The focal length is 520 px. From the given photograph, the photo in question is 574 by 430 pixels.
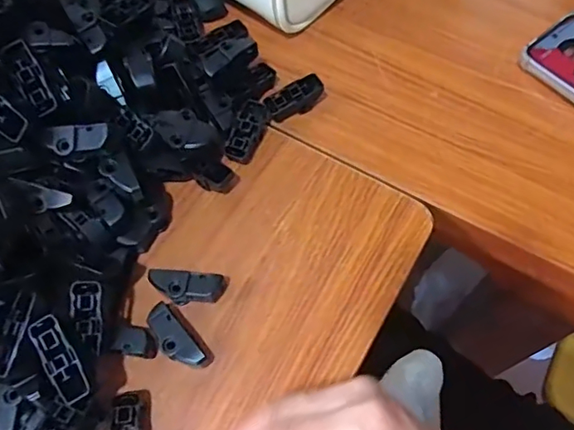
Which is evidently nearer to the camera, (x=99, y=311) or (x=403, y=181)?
(x=99, y=311)

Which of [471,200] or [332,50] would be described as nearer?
[471,200]

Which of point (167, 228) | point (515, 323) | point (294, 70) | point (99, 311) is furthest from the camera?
point (515, 323)

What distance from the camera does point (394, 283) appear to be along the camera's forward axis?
0.35 meters

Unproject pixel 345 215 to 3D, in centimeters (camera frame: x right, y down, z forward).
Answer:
(4.2, 0.1, 36.8)

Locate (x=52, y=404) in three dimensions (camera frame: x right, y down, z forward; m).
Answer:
(-0.126, 0.103, 0.291)

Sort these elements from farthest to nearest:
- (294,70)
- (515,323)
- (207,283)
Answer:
(515,323)
(294,70)
(207,283)

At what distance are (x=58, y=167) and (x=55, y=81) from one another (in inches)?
2.26

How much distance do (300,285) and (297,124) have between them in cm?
13.2

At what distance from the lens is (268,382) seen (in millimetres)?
320

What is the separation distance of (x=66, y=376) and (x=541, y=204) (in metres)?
0.33

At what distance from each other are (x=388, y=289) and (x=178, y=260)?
0.470ft

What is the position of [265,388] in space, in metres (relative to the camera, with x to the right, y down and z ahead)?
(-0.013, 0.107, 0.318)

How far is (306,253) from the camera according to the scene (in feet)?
1.17

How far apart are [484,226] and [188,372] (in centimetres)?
22.4

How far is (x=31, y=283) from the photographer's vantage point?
30.9 cm

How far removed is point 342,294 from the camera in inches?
13.50

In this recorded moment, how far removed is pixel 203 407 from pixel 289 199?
150 mm

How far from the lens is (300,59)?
1.428 feet

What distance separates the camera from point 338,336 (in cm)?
33.2

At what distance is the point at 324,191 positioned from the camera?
14.89 inches

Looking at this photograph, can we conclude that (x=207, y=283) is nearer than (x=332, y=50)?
Yes

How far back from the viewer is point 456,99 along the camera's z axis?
416 mm
